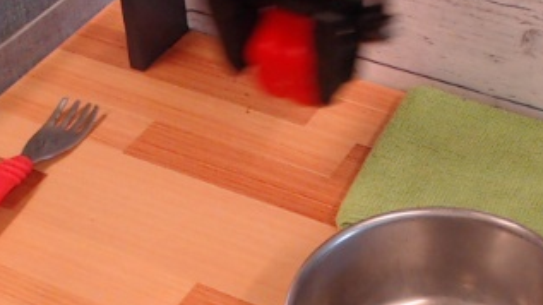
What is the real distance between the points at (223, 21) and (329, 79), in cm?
5.5
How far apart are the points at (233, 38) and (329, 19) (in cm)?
5.9
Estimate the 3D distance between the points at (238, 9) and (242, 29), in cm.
1.2
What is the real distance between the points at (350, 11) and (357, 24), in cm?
0.7
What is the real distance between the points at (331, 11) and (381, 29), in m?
0.02
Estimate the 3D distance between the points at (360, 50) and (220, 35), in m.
0.06
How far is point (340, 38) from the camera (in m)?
0.43
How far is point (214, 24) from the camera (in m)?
0.47
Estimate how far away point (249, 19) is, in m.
0.47
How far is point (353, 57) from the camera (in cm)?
46.9
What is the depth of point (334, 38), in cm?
43.3
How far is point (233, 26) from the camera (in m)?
0.46
